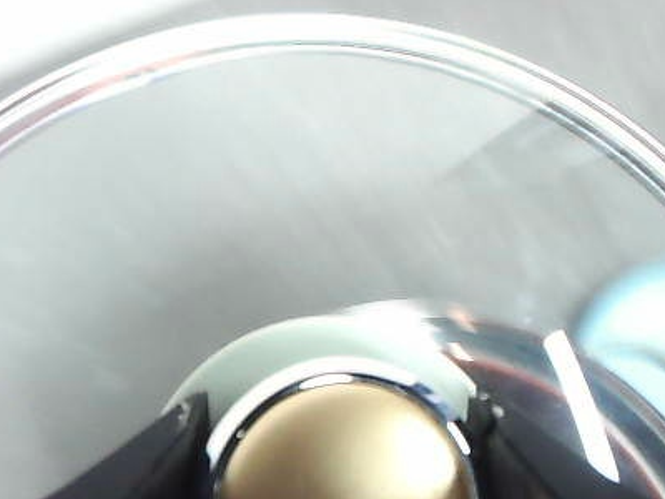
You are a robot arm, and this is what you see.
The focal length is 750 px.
Taking 300 mm as the threshold, is the surface at (386, 261) beyond it from the camera?
Answer: yes
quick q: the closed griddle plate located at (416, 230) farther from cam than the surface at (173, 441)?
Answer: I can't tell, because I don't see any closed griddle plate.
How far does the camera sit from the lid located at (296, 245)?
Answer: 561 mm
